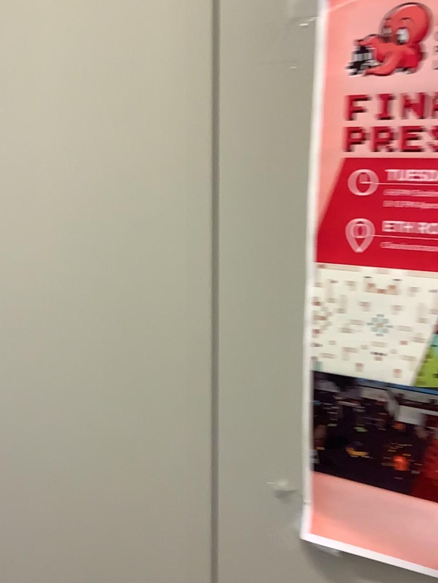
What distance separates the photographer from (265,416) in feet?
2.07

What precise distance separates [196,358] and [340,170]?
20cm

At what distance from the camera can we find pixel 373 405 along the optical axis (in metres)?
0.57

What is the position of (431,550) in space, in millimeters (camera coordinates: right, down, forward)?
(156, 191, 569)

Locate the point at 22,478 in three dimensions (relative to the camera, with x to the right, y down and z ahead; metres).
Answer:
(-0.20, 0.19, 0.79)

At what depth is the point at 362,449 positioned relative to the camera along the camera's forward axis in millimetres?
583

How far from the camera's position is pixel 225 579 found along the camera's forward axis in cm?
68

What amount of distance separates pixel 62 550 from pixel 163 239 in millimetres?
345

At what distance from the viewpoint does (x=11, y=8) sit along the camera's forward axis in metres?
0.69

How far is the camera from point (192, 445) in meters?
0.67

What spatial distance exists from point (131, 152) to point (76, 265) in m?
0.12

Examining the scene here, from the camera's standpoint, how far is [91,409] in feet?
2.38

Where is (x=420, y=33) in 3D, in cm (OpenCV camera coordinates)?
(13, -17, 51)

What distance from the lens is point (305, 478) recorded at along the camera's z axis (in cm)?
62

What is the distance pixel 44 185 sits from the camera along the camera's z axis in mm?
708

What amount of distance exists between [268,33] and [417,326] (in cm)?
24

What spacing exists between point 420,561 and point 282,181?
0.30 metres
